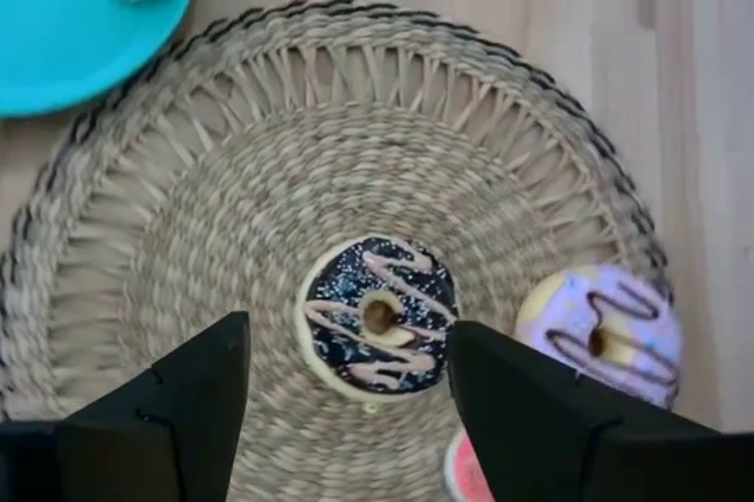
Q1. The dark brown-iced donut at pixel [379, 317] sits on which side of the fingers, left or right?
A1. right

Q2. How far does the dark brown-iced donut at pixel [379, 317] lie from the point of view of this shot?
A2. 220 millimeters

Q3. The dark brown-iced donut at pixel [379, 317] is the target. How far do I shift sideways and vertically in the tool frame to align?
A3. right: 22 millimeters and down: 48 millimeters

